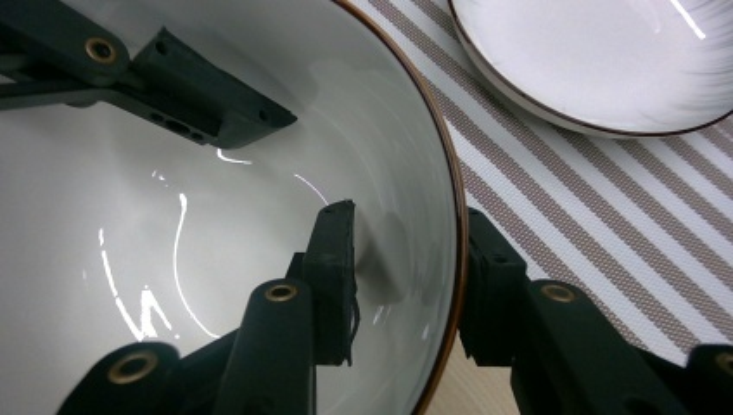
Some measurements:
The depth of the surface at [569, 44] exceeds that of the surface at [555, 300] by 16.6 centimetres.
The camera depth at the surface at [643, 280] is 19.3 centimetres.
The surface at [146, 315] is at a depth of 14.7 centimetres.
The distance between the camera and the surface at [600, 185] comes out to 20.9 centimetres.
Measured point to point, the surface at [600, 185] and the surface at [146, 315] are 23.3 centimetres apart.
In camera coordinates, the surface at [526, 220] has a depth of 20.0 centimetres.
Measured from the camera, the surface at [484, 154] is 21.1 centimetres away.
